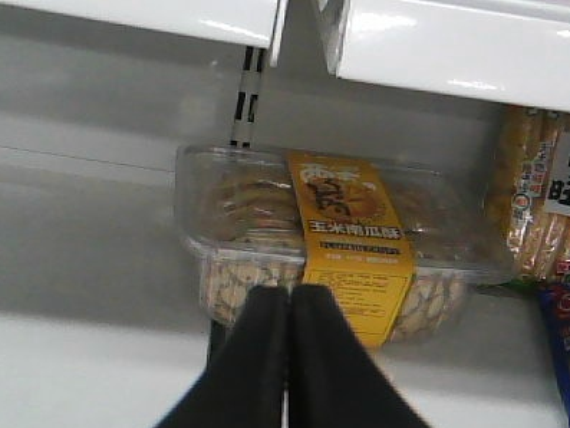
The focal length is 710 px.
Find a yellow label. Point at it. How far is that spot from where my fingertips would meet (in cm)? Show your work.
Where the fingertips would meet: pixel (293, 337), depth ≈ 12.0 cm
Yellow label: pixel (358, 247), depth ≈ 46.9 cm
Forward = object depth − fingertip depth = 46.9 − 12.0 = 34.9 cm
Right of the fingertips ≈ 4.3 cm
Down from the fingertips ≈ 2.8 cm
Straight-line distance = √(forward² + right² + down²) = √(34.9² + 4.3² + 2.8²) = 35.3 cm
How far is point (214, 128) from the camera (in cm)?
64.9
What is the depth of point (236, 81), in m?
0.629
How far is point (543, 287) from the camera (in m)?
0.608
